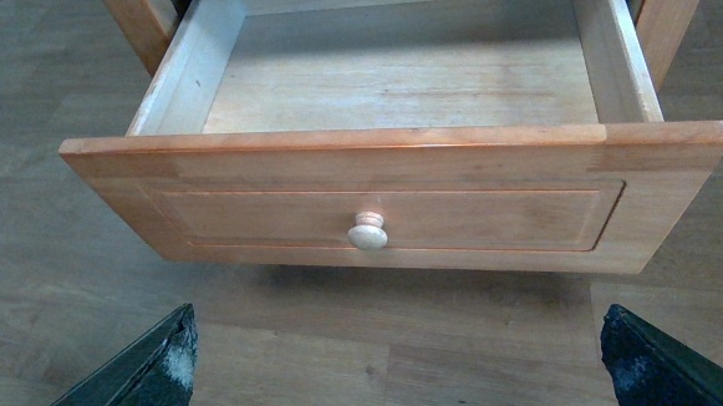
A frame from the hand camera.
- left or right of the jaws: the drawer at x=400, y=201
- right
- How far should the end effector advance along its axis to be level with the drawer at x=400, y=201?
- approximately 7.1 inches
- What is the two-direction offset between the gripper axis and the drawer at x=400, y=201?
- right: 0.9 inches, down: 3.0 inches
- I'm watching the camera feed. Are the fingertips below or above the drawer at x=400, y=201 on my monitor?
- below
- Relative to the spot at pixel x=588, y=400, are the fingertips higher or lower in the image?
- higher
